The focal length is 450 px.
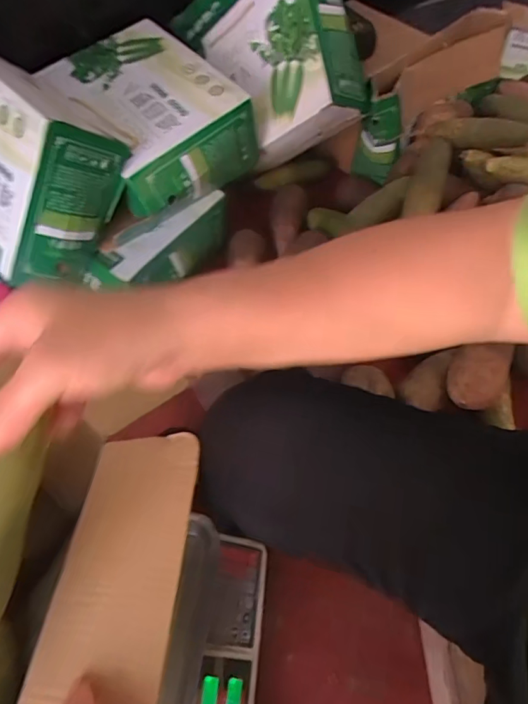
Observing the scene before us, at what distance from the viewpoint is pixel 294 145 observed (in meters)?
0.89

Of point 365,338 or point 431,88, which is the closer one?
point 365,338

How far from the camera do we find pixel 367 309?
24.1 cm

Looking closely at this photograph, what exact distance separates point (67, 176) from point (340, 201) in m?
0.56

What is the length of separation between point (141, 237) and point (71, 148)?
0.19m

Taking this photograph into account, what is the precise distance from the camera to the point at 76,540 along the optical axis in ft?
1.03

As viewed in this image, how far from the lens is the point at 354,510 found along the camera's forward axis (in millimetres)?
321

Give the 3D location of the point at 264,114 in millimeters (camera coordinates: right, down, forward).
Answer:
(1, -460, 877)

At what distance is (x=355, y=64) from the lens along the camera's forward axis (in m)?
0.82

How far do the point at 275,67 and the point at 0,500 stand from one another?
85.7 centimetres

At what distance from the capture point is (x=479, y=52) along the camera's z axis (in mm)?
967

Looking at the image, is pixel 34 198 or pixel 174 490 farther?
pixel 34 198

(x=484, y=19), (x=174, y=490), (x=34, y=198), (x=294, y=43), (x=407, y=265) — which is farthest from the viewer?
(x=484, y=19)

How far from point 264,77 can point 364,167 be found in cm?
30.8

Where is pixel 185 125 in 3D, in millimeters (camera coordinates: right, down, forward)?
(-134, -386, 773)

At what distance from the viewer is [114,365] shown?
0.21 metres

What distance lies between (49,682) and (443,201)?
88.0cm

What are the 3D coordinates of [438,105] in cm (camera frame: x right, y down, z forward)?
(37.5, -52.8, 97.3)

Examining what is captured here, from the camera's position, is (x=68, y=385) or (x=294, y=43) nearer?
(x=68, y=385)

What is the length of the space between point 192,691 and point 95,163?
717mm

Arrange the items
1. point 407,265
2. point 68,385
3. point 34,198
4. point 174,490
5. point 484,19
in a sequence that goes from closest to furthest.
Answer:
point 68,385 → point 407,265 → point 174,490 → point 34,198 → point 484,19

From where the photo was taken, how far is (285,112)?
876mm

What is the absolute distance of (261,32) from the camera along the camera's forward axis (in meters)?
0.84
